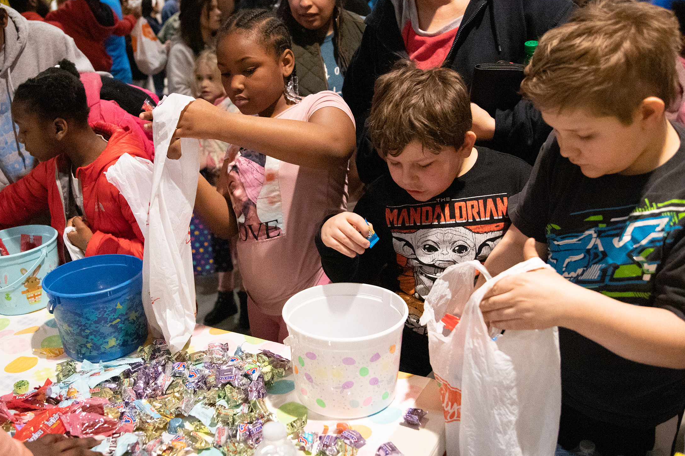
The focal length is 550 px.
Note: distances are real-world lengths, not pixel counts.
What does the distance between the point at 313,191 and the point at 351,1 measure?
2.07 metres

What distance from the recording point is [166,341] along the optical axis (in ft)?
4.52

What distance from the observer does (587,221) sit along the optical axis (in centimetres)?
110

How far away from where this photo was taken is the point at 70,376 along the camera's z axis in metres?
1.28

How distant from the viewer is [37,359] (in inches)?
54.3

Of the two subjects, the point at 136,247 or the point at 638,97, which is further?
the point at 136,247

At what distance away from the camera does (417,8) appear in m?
1.68

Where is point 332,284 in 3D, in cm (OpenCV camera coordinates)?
(-3, 13, 126)

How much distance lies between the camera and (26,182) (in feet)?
6.17

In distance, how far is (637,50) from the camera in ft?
3.11

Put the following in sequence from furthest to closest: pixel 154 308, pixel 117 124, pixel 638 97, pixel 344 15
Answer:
pixel 344 15
pixel 117 124
pixel 154 308
pixel 638 97

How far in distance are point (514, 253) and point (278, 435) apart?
2.27 ft

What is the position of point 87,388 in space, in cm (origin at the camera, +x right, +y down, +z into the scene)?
(-60, 38, 124)

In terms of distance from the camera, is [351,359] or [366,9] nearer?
[351,359]

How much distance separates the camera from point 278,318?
1769 mm

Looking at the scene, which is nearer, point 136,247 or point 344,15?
point 136,247

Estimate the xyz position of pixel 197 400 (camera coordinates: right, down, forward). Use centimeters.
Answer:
(-31, 37, 115)

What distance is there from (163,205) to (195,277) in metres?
2.20

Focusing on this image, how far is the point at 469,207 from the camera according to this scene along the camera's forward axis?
138 centimetres

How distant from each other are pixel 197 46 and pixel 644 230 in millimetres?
3401

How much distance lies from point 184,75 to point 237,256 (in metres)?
2.38

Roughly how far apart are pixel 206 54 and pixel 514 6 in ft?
6.60

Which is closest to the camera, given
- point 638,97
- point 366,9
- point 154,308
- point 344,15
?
point 638,97
